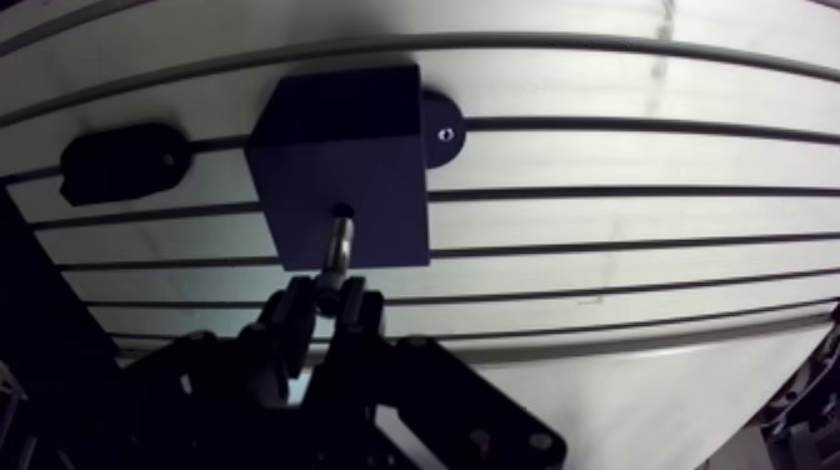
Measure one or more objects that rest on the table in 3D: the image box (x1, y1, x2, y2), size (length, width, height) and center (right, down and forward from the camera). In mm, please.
- black plastic part: [60, 124, 192, 206]; [98, 39, 24]; [-187, -46, 256] mm

